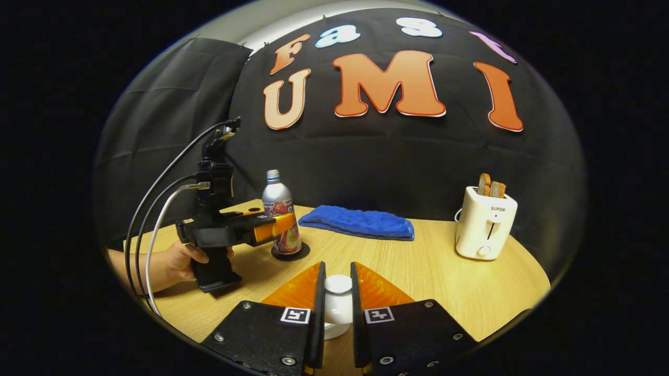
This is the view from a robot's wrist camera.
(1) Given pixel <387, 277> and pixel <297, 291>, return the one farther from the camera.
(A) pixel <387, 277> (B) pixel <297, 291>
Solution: (A) pixel <387, 277>
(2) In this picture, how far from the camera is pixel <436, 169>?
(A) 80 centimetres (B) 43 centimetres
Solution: (B) 43 centimetres
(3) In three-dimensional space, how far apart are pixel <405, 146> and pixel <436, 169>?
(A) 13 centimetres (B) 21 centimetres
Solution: (A) 13 centimetres
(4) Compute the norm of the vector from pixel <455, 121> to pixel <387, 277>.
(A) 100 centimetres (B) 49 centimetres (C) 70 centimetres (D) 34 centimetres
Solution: (B) 49 centimetres
